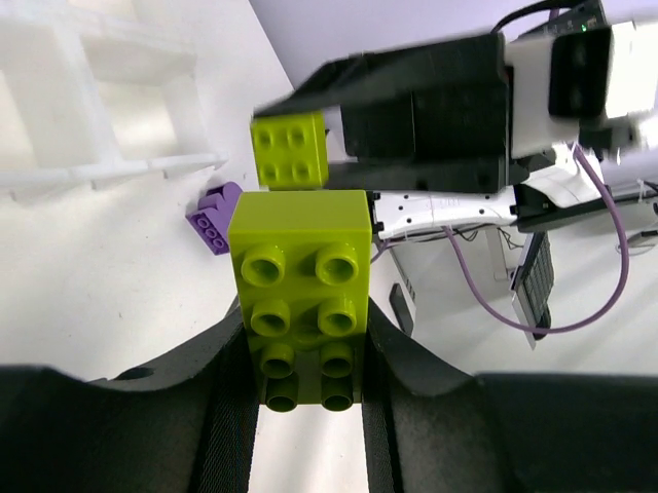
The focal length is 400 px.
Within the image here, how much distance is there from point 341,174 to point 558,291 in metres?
1.113

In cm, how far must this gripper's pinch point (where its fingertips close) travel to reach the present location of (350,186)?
8.2

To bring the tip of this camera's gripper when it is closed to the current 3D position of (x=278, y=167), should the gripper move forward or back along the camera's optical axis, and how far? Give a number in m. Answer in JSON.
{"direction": "forward", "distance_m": 0.043}

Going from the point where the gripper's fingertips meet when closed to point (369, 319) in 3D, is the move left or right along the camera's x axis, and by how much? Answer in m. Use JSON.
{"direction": "right", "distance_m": 0.018}

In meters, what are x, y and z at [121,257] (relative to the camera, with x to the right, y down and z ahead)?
(-0.202, 0.008, 0.392)

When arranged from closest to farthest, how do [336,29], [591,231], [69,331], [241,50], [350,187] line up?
[350,187] < [69,331] < [241,50] < [336,29] < [591,231]

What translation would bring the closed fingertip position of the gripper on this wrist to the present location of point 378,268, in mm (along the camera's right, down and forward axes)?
(131, 30, 839)

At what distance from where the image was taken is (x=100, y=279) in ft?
1.209

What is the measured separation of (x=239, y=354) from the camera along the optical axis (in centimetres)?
9.8

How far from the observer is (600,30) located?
163mm

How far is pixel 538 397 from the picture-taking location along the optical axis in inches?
1.29

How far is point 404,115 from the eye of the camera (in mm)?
212

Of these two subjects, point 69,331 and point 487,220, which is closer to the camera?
point 69,331

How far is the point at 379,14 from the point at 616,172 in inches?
21.33

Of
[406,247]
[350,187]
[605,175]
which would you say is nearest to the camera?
[350,187]

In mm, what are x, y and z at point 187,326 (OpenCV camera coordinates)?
(-156, 86, 448)

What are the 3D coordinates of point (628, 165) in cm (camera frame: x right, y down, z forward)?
(57.6, -15.9, 76.1)

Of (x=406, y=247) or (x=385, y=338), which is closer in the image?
(x=385, y=338)

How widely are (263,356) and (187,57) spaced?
1.327 ft

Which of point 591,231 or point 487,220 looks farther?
point 591,231

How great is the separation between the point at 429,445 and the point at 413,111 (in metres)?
0.188

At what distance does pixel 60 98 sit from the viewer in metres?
0.306

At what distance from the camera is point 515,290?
2.418 feet

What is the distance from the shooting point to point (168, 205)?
0.452 meters

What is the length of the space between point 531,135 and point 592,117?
3.2cm

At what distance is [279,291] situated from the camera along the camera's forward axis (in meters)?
0.095

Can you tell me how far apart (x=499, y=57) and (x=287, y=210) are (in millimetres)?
152
